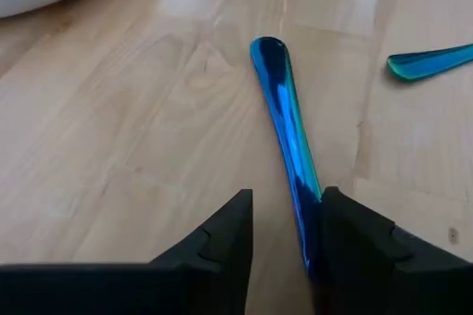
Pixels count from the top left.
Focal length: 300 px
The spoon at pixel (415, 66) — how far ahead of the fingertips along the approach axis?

roughly 1.7 inches

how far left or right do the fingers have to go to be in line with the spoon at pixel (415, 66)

right: 2.4 inches

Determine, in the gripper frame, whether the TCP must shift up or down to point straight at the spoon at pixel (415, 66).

up

